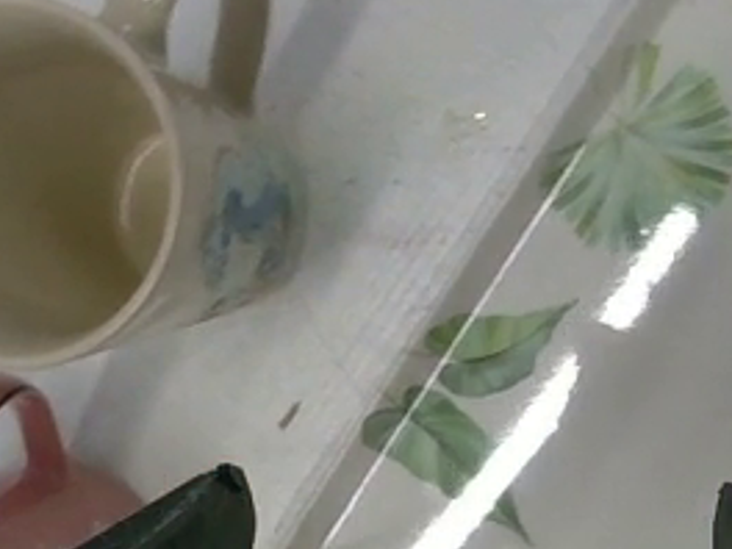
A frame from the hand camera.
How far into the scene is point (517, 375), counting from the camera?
Around 0.391 meters.
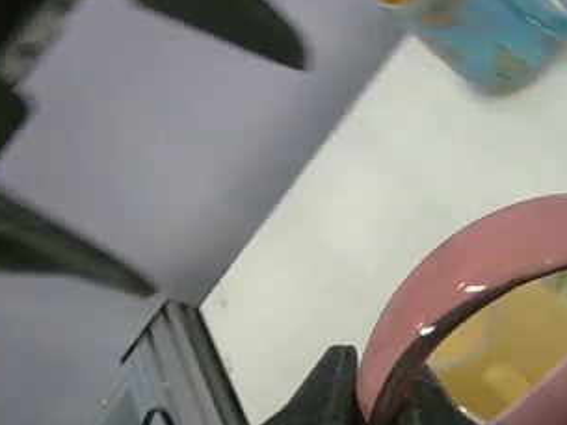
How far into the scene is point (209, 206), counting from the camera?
Around 0.743 meters.
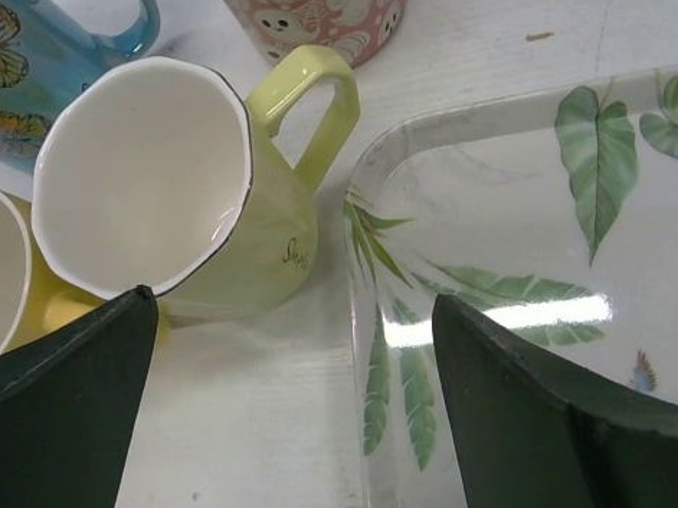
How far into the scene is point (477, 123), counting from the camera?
Around 0.267 meters.
